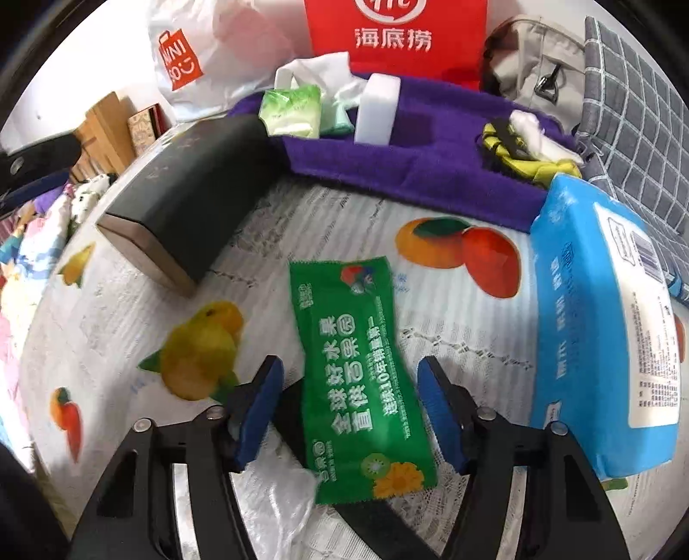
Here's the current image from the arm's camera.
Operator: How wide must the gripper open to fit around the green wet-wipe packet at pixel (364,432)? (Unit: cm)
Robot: about 4.8 cm
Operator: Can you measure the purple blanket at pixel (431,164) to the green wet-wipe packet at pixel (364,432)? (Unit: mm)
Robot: about 151 mm
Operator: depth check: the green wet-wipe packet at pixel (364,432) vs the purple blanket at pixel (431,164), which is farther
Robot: the purple blanket
